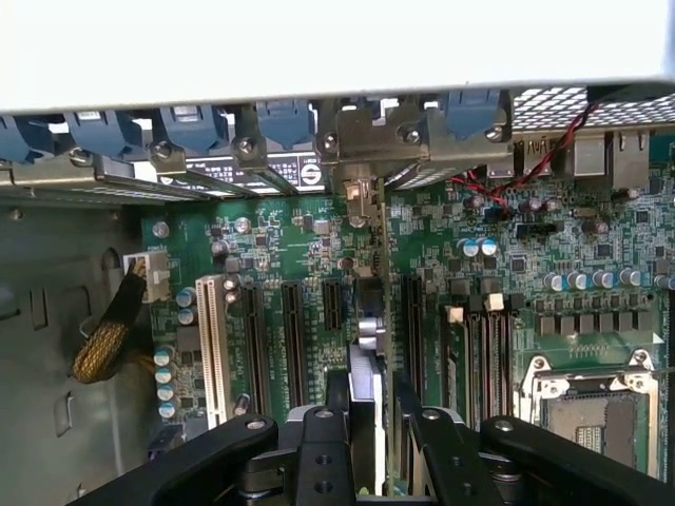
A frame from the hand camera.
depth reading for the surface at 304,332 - 21.4 cm.
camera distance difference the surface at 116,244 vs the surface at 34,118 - 11.1 cm.
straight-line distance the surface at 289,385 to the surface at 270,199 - 9.7 cm.
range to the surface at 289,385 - 21.7 cm.
